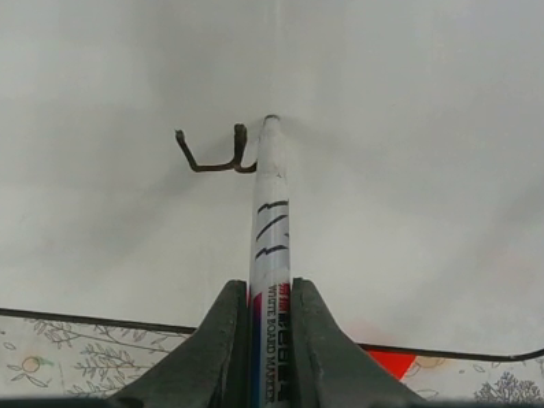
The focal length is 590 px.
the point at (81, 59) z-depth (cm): 16.7
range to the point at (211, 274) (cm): 25.8
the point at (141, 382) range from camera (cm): 8.3
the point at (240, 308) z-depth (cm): 11.6
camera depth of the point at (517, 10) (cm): 15.0
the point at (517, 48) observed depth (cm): 15.9
